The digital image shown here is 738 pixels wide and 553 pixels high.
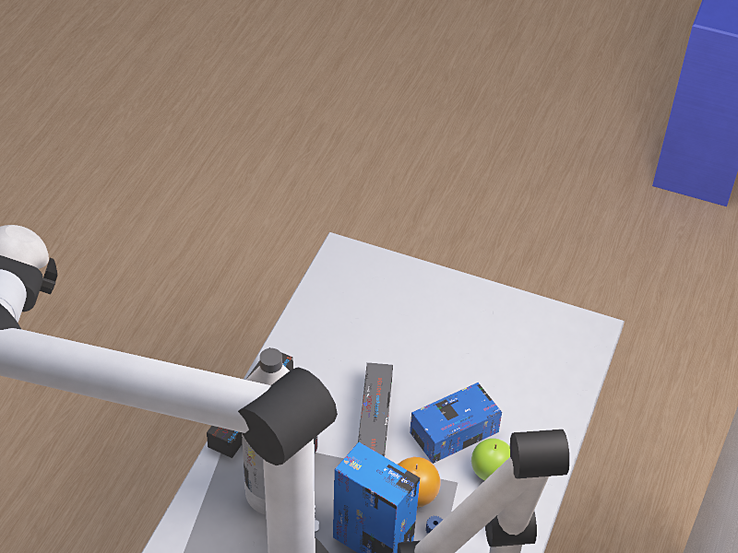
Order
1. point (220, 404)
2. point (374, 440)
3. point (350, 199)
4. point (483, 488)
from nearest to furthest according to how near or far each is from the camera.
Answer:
point (220, 404) < point (483, 488) < point (374, 440) < point (350, 199)

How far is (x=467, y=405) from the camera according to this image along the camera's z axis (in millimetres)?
2084

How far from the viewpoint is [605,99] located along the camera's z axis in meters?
3.652

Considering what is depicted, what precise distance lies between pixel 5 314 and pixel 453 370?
796mm

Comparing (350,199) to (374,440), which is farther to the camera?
(350,199)

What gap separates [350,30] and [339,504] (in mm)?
2160

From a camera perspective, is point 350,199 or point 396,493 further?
point 350,199

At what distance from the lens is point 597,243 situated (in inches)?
129.17

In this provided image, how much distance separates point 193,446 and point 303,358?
28.33 inches

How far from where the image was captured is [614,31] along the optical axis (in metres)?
3.855

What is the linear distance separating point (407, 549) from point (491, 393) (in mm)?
421

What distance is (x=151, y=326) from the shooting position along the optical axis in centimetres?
305.8

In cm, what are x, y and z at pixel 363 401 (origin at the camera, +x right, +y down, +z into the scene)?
(-0.9, 19.1, 210.1)

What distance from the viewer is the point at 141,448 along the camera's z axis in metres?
2.832

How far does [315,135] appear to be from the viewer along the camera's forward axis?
3.513 metres

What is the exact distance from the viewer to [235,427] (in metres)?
1.569

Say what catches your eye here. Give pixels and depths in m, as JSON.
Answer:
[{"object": "bowl", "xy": [23, 245], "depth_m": 1.887}]

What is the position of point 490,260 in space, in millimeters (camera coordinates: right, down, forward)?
(286, -38, 3232)
